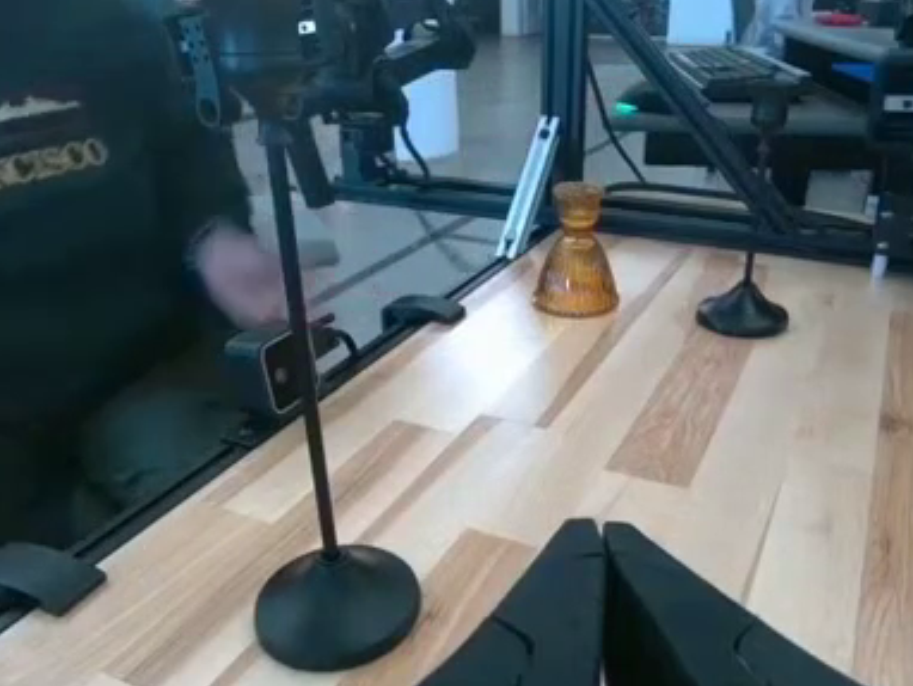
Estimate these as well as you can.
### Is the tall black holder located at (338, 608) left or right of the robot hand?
left

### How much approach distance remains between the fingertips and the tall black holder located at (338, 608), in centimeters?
~16.4 centimeters

